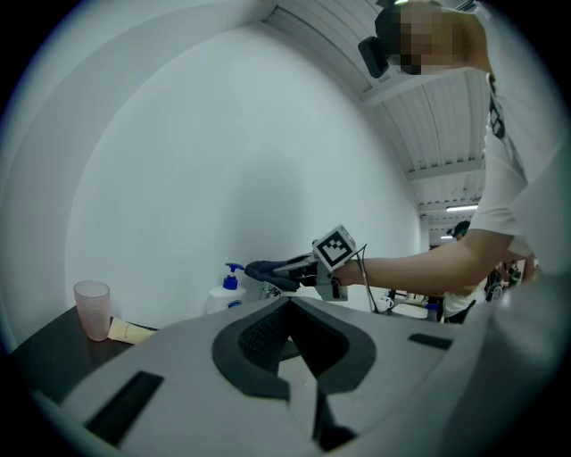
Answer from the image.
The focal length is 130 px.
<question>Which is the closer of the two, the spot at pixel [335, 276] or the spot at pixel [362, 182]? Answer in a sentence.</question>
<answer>Of the spot at pixel [335, 276] and the spot at pixel [362, 182], the shallower in depth is the spot at pixel [335, 276].</answer>
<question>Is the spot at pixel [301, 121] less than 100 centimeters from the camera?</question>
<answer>Yes.</answer>
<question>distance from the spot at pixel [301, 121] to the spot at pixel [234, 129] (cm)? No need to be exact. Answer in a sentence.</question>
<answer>The straight-line distance between the spot at pixel [301, 121] and the spot at pixel [234, 129] is 32 centimeters.</answer>
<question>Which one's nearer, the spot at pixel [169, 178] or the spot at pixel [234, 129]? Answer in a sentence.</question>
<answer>Between the spot at pixel [169, 178] and the spot at pixel [234, 129], the one closer to the camera is the spot at pixel [169, 178].</answer>
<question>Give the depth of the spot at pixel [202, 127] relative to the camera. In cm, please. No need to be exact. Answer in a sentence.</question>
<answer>Measured from the camera, the spot at pixel [202, 127] is 29 centimeters away.</answer>
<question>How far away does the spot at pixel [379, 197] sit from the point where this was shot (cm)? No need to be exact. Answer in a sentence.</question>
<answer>From the look of it, the spot at pixel [379, 197] is 89 centimeters from the camera.</answer>
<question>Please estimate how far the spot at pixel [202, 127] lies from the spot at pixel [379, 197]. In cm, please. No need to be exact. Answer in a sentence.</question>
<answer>The distance from the spot at pixel [202, 127] to the spot at pixel [379, 197] is 112 centimeters.</answer>
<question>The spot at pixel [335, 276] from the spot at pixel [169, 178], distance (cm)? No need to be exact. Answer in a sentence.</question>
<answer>Between the spot at pixel [335, 276] and the spot at pixel [169, 178], the distance is 45 centimeters.</answer>
